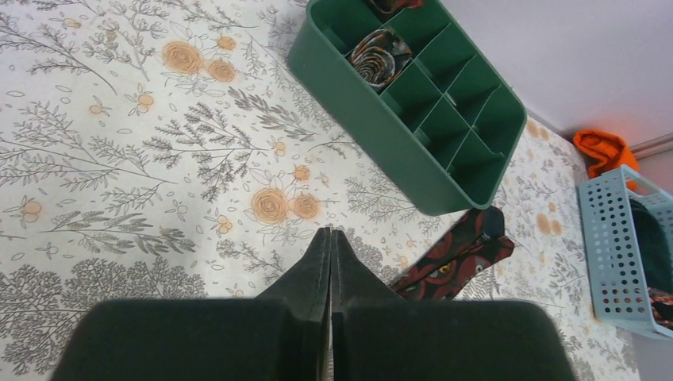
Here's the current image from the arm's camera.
which is nearer, pixel (x=311, y=16) or pixel (x=89, y=305)
A) pixel (x=311, y=16)
B) pixel (x=89, y=305)
Answer: B) pixel (x=89, y=305)
Distance of the green tray near (x=373, y=126) from camera < 70 centimeters?
A) Yes
B) No
Answer: A) Yes
hey which is further back, pixel (x=276, y=70) or pixel (x=609, y=42)
A) pixel (x=276, y=70)
B) pixel (x=609, y=42)
Answer: B) pixel (x=609, y=42)
